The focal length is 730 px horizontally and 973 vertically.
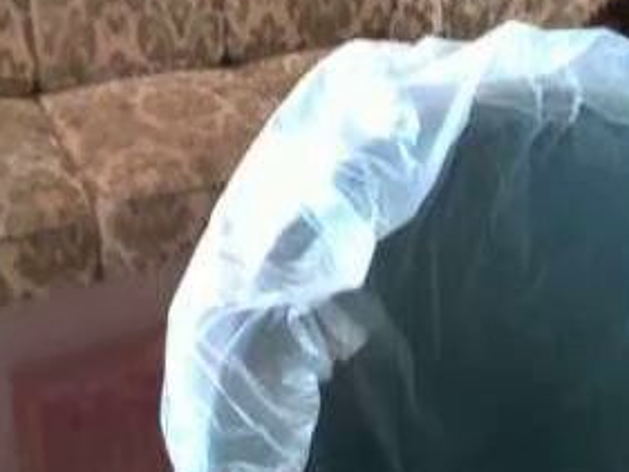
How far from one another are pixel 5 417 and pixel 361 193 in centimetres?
66.6

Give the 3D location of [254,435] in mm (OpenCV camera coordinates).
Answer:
(-18, 43, 208)

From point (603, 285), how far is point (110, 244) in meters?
1.157

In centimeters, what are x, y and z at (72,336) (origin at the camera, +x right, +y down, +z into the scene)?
(-31.1, 9.6, 89.4)

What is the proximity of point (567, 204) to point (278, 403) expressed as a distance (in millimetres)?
148

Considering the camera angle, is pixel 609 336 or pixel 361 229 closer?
pixel 361 229

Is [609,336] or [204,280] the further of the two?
[609,336]

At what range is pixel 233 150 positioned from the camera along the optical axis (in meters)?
1.485

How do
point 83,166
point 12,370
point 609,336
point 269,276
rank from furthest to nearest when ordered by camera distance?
point 83,166 > point 12,370 > point 609,336 > point 269,276

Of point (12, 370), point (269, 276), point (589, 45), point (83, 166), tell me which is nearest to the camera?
point (269, 276)

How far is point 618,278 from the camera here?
0.313 meters

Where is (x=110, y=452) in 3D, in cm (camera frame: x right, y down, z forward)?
(-21.2, 16.9, 72.8)

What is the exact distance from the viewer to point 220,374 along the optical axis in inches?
8.16

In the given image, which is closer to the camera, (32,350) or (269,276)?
(269,276)

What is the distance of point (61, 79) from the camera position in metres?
1.768

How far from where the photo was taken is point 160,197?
138.6 centimetres

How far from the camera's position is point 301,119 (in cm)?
23.9

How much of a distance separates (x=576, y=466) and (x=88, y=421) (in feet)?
1.859

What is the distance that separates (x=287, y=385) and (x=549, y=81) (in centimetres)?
13.5

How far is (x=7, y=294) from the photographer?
4.124 feet

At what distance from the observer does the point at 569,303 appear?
0.319 metres

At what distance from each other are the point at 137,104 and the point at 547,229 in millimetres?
1480

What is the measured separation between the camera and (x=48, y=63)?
1.751 metres
